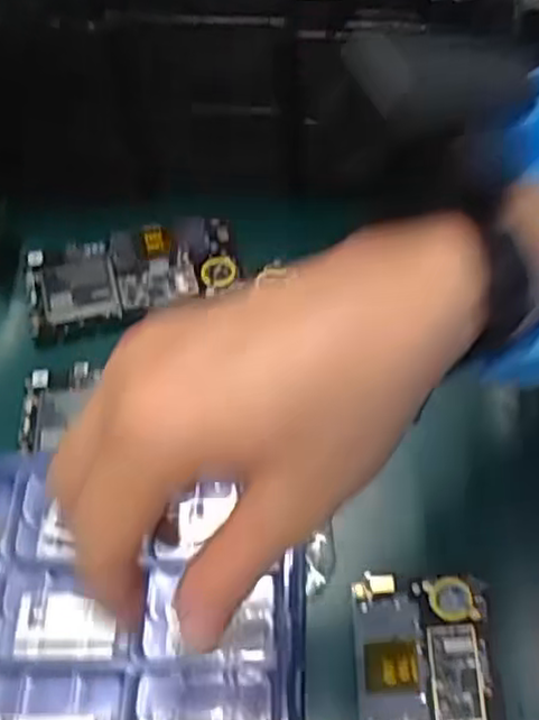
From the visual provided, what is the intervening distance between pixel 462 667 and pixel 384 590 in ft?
0.170

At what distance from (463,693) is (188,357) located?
0.236 m

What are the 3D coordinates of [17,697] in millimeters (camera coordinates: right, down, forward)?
(-108, 145, 333)

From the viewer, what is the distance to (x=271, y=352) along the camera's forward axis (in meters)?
0.198

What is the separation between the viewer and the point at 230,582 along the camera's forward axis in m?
0.212

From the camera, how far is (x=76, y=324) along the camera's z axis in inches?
18.79

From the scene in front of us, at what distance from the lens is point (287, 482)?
197 mm

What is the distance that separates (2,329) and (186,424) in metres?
0.314

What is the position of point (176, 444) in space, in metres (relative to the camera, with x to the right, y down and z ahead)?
(-0.022, 0.021, 0.193)

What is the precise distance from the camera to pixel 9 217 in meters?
0.491

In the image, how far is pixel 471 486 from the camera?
40.9 cm

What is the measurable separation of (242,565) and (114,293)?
0.302 meters

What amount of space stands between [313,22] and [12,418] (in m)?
0.267

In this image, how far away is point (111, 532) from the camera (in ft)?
0.666

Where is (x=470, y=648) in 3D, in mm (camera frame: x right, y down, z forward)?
(95, 137, 352)

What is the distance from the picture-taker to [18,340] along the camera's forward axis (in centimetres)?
47.3

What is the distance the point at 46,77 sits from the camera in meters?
0.465

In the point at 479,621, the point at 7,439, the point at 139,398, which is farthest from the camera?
the point at 7,439

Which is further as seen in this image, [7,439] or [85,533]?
[7,439]

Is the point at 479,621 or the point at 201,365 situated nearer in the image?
the point at 201,365

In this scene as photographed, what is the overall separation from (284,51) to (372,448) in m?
0.303

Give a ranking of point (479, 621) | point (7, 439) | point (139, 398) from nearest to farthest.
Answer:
point (139, 398)
point (479, 621)
point (7, 439)
